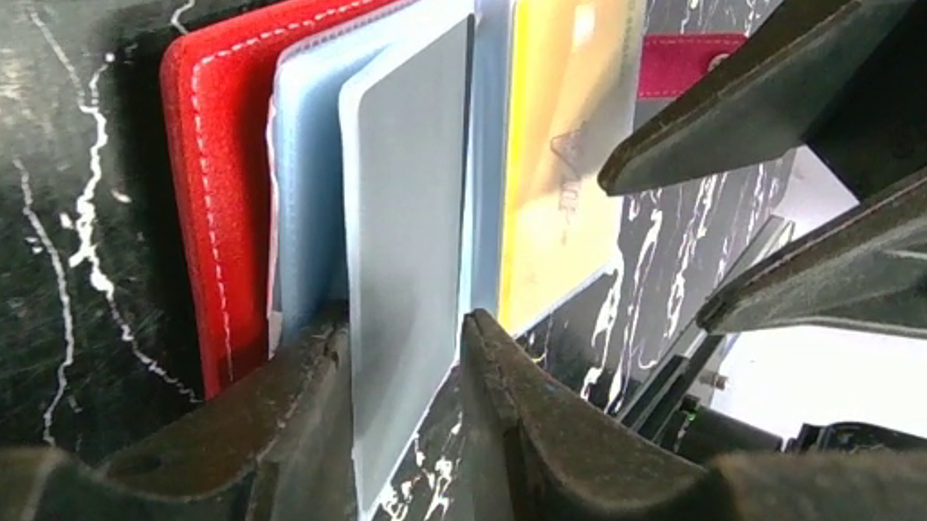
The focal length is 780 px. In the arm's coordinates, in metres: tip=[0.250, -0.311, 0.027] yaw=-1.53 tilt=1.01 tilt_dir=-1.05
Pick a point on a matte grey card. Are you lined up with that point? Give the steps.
Matte grey card: pixel (406, 188)
Going straight down, the gripper lands at: (396, 318)
Gap right in the picture ≈ 0.005 m
Gap up in the picture ≈ 0.025 m
Picture right, in the arm's axes = (cos(yaw), sin(yaw)) = (cos(-1.53), sin(-1.53)) = (0.041, -0.999)
Picture up, in the arm's axes = (-sin(yaw), cos(yaw)) = (0.999, 0.041)
Move = gap right × picture right + gap up × picture up = 0.005 × (0.041, -0.999) + 0.025 × (0.999, 0.041) = (0.025, -0.004) m
Goal = tip + move = (0.250, -0.311) + (0.025, -0.004) = (0.275, -0.315) m
Length of the move = √(0.025² + (-0.004)²) = 0.025 m
Lined up (within 0.02 m)? 0.025 ≥ 0.02, so no
